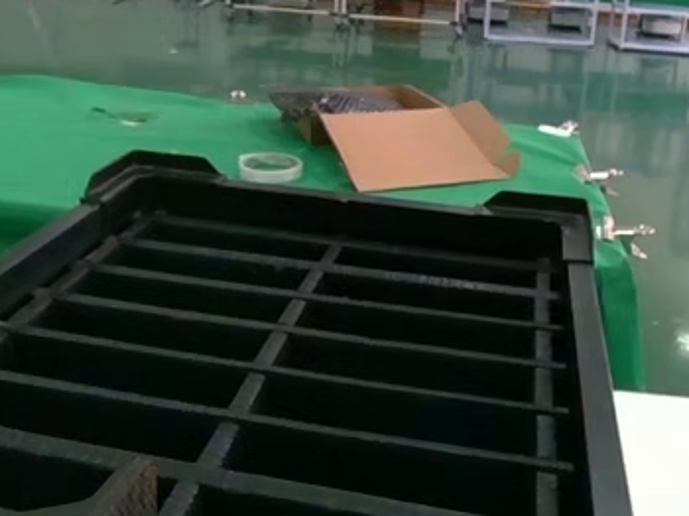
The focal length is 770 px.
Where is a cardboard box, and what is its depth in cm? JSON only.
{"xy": [422, 146], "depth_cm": 109.6}
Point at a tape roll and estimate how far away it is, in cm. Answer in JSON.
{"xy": [268, 168], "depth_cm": 108.8}
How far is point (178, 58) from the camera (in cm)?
500.9
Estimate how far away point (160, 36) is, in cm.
559.1
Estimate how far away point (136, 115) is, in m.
1.34
